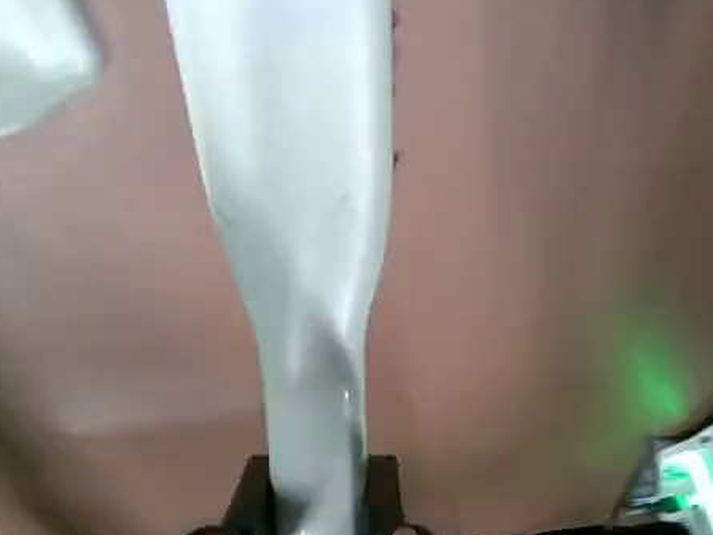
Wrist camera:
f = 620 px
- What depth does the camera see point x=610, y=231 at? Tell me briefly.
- Point x=610, y=231 lies at roughly 15.2 inches from the camera.
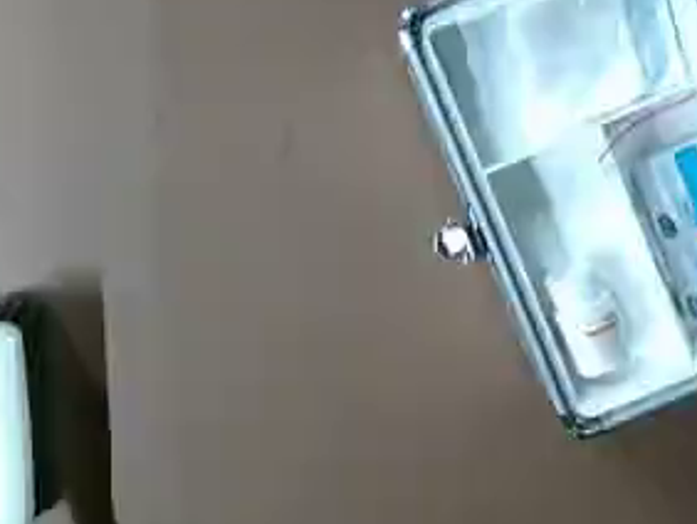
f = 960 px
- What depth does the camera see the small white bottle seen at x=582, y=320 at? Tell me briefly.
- The small white bottle seen at x=582, y=320 lies at roughly 20.6 inches from the camera.
